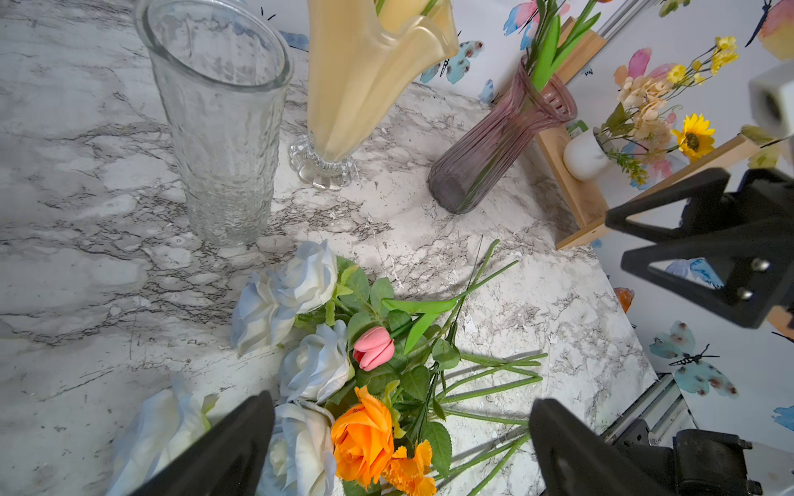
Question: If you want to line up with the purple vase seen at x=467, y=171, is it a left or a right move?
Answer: right

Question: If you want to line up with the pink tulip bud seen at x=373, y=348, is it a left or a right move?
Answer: left

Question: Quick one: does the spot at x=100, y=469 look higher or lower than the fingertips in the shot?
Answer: lower

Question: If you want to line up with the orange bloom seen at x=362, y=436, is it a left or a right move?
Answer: left

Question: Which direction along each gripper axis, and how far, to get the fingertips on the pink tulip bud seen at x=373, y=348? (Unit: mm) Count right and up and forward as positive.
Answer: [-25, -106, 134]

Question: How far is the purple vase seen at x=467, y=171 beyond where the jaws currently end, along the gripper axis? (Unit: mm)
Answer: 352

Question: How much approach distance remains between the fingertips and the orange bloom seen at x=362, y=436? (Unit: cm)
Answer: 7.1

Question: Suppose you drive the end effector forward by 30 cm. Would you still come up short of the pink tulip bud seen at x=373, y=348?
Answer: no

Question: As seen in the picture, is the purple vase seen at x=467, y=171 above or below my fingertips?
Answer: above

